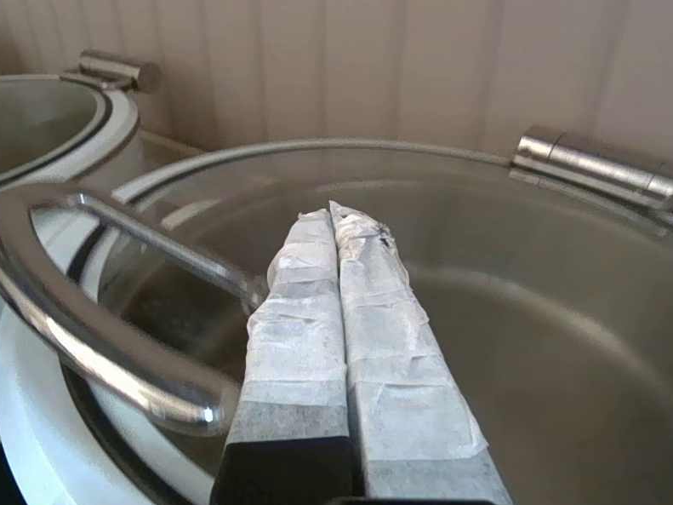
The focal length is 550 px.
farther one between the point at (462, 115) and the point at (657, 88) = the point at (462, 115)
the point at (487, 391) z distance from camera = 30 cm
the point at (391, 94) camera distance = 47 cm
